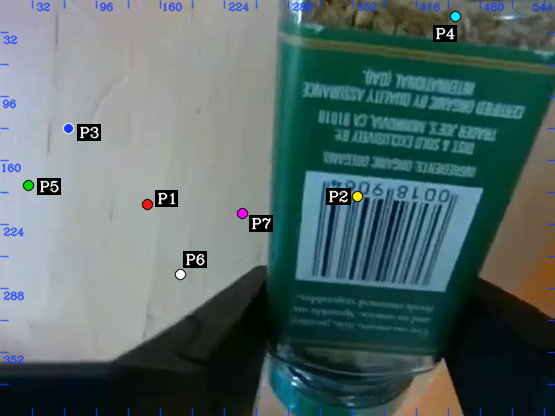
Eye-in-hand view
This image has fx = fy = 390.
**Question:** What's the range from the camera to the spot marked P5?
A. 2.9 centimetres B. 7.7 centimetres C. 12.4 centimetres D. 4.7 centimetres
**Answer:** C

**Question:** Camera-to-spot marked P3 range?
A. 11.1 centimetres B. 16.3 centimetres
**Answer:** A

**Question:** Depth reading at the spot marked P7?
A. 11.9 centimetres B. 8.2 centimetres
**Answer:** A

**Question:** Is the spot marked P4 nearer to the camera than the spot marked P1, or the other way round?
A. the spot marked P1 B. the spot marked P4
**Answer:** B

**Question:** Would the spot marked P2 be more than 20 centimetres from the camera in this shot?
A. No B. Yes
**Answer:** A

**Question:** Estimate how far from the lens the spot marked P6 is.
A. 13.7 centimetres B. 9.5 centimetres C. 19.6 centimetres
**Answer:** A

